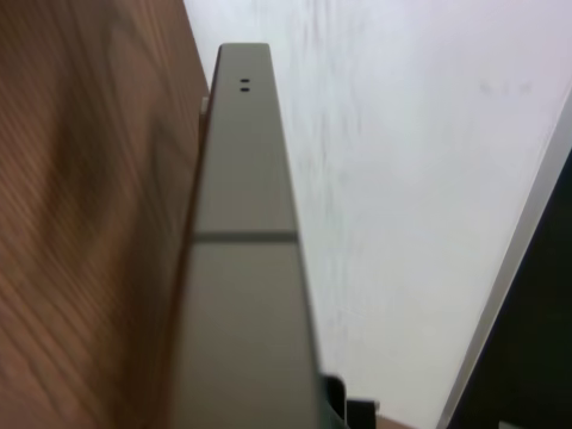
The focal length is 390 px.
How far away from the viewer does the point at (144, 218) sit?
(A) 400 mm
(B) 843 mm
(C) 190 mm
(D) 1775 mm
(A)

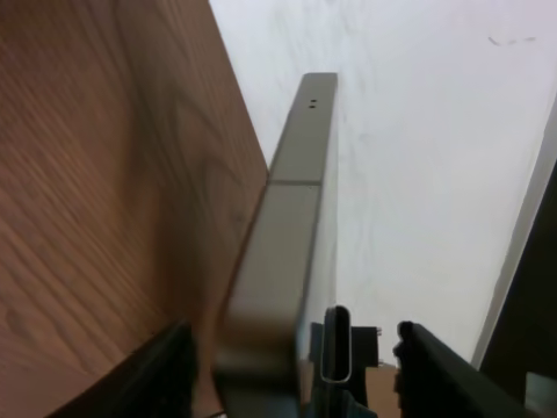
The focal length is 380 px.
How far away from the viewer does the point at (170, 114) sit?
(A) 398 mm
(B) 621 mm
(A)

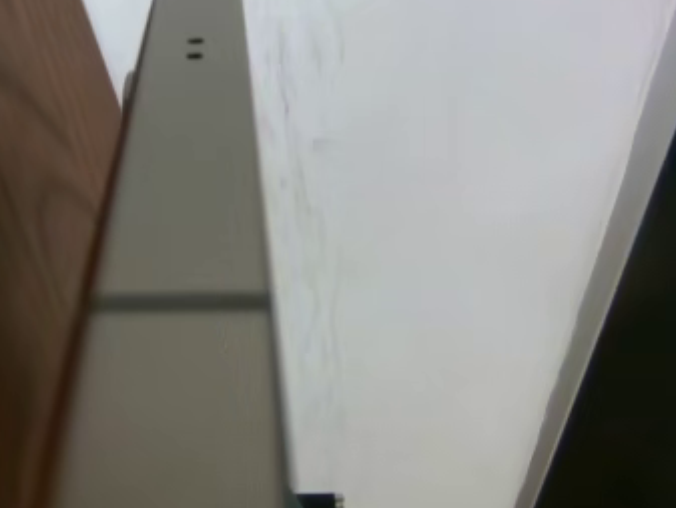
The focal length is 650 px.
How far away from the viewer does the point at (580, 101) sit?
(A) 582 mm
(B) 285 mm
(C) 200 mm
(D) 407 mm
(D)

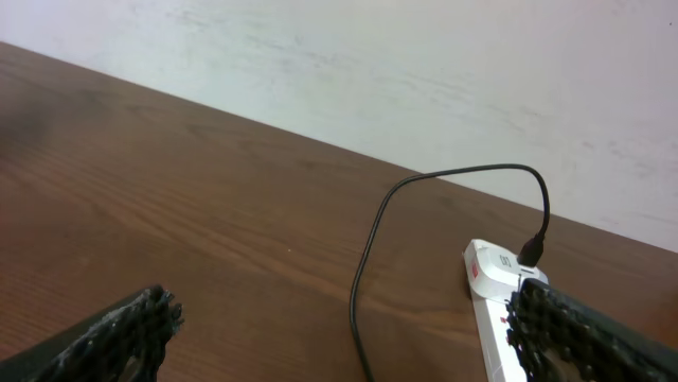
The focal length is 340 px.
How far away from the viewer does the point at (389, 359) sit?
(A) 275 mm
(B) 1257 mm
(C) 128 mm
(D) 588 mm
(A)

